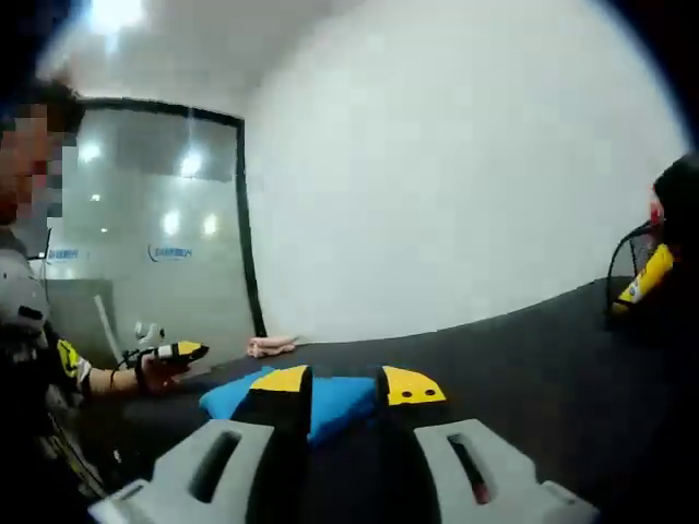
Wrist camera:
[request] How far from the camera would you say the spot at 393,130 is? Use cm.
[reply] 63 cm
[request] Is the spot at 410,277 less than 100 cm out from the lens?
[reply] Yes
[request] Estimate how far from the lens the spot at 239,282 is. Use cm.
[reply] 116 cm
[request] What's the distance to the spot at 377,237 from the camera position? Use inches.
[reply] 27 in
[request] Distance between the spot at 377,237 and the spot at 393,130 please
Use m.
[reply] 0.35 m
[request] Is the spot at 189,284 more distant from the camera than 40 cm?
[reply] Yes
